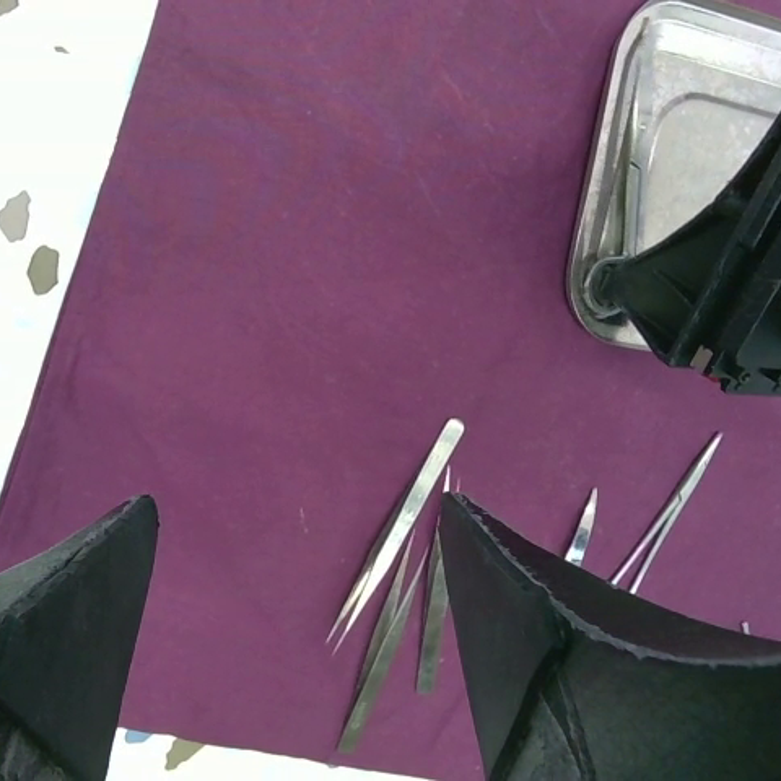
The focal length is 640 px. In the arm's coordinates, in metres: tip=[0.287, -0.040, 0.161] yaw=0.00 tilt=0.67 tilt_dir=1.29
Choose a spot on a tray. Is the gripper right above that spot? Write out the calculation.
Tray: pixel (705, 74)
Going straight down, the gripper lands at: (242, 385)
Gap right in the image ≈ 0.228 m
Gap up in the image ≈ 0.148 m
Image right, in the arm's axes = (cos(yaw), sin(yaw)) = (cos(0.00), sin(0.00)) = (1.000, 0.000)
Image up, in the arm's axes = (-sin(yaw), cos(yaw)) = (0.000, 1.000)
Move = gap right · image right + gap up · image up = 0.228 · (1.000, 0.000) + 0.148 · (0.000, 1.000) = (0.228, 0.148) m
New position = tip + move = (0.287, -0.040) + (0.228, 0.148) = (0.515, 0.108) m
Length of the move = √(0.228² + 0.148²) = 0.272 m
Lined up (within 0.02 m)? 0.272 ≥ 0.02, so no
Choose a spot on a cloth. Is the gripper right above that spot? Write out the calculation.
Cloth: pixel (321, 272)
Going straight down, the gripper lands at: (242, 385)
Gap right in the image ≈ 0.036 m
Gap up in the image ≈ 0.050 m
Image right, in the arm's axes = (cos(yaw), sin(yaw)) = (cos(0.00), sin(0.00)) = (1.000, 0.000)
Image up, in the arm's axes = (-sin(yaw), cos(yaw)) = (0.000, 1.000)
Move = gap right · image right + gap up · image up = 0.036 · (1.000, 0.000) + 0.050 · (0.000, 1.000) = (0.036, 0.050) m
New position = tip + move = (0.287, -0.040) + (0.036, 0.050) = (0.323, 0.010) m
Length of the move = √(0.036² + 0.050²) = 0.062 m
Lined up (within 0.02 m)? 0.062 ≥ 0.02, so no
